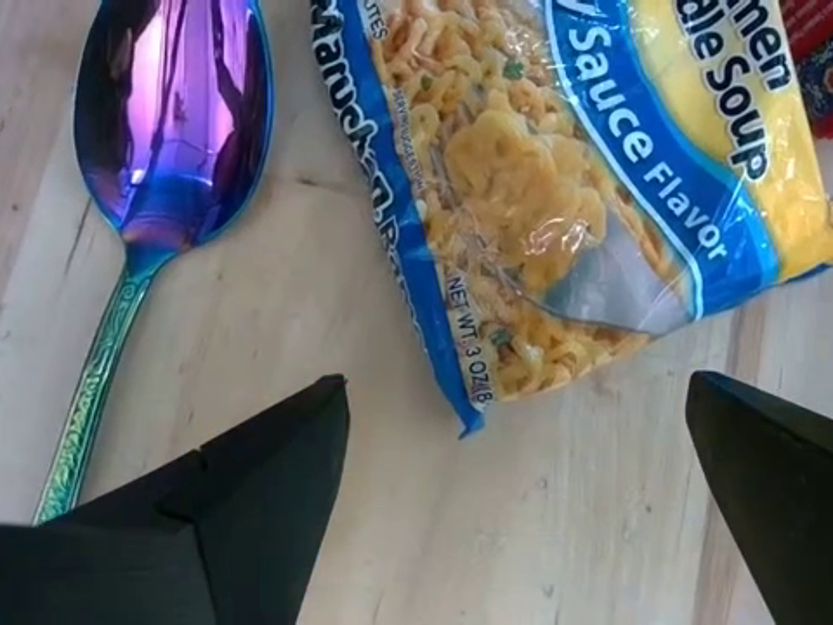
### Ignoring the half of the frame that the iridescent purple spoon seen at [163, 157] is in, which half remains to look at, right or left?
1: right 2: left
1: right

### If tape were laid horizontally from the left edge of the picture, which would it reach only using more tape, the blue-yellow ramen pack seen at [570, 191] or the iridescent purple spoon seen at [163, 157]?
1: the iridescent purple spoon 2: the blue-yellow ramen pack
2: the blue-yellow ramen pack

